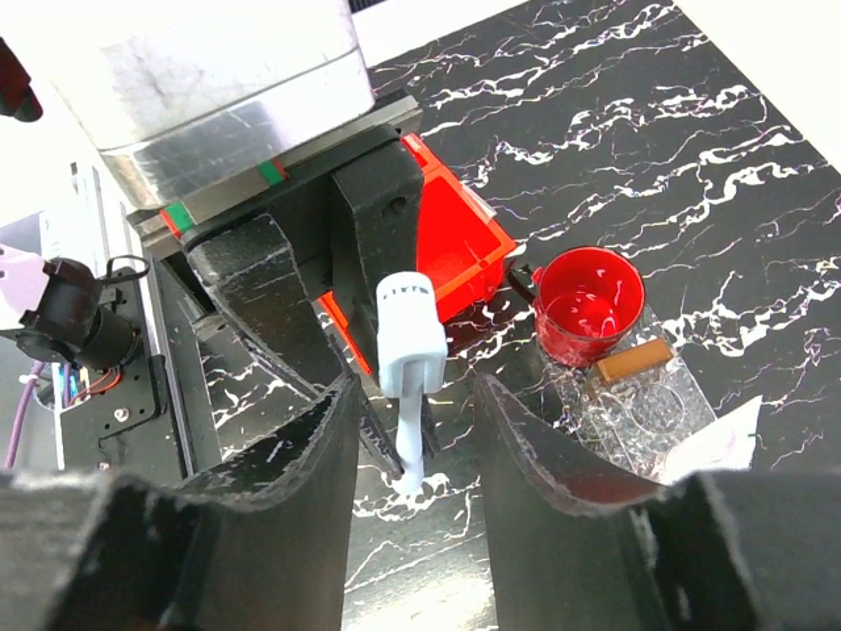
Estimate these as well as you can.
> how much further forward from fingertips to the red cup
about 26.1 centimetres
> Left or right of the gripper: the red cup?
right
